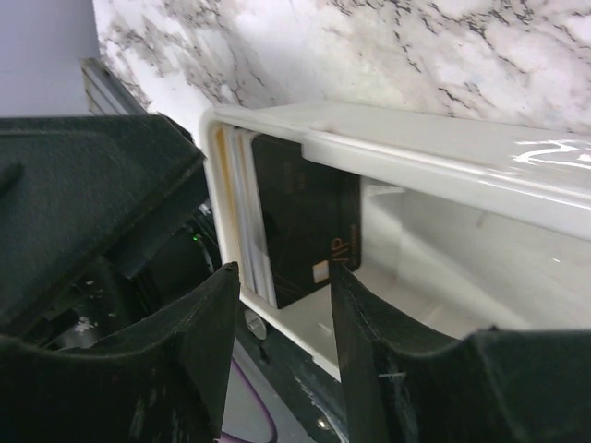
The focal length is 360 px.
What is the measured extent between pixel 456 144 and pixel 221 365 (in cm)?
9.8

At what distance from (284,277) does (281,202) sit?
37mm

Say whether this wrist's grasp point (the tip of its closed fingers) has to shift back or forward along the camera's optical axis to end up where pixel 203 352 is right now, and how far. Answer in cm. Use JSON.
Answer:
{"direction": "back", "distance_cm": 5.5}

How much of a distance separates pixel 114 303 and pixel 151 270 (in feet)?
0.14

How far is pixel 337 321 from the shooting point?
12.4 centimetres

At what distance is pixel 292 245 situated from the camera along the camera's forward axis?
16.3 centimetres

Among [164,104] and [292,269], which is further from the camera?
[164,104]

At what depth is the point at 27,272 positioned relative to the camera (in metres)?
0.08

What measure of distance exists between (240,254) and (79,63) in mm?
411

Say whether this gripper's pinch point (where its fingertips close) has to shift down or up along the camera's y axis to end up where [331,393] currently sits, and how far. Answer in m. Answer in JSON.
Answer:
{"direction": "down", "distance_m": 0.111}

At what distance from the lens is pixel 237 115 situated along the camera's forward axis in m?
0.13

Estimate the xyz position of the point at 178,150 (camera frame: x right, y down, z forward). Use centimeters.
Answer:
(-2.7, -1.7, 8.2)

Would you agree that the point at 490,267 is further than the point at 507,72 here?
Yes

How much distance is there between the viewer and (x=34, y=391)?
1.58 inches

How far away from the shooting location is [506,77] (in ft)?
0.38

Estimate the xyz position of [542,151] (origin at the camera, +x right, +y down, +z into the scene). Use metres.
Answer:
(0.067, -0.020, 0.098)

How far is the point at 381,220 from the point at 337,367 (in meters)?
0.07

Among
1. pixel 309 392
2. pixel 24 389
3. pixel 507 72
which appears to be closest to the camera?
pixel 24 389

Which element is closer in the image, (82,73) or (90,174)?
(90,174)

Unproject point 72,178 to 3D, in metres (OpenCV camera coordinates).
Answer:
(-0.049, -0.010, 0.078)

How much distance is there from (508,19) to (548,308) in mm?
99

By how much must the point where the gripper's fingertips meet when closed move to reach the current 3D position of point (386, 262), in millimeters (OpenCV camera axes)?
(50, 0, 32)

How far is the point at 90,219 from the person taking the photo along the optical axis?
79 millimetres

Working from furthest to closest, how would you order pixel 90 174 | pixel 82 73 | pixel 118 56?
pixel 82 73 > pixel 118 56 > pixel 90 174

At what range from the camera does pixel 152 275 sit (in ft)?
0.98

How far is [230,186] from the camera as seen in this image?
0.500ft

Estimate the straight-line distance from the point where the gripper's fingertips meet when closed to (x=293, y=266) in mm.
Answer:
18
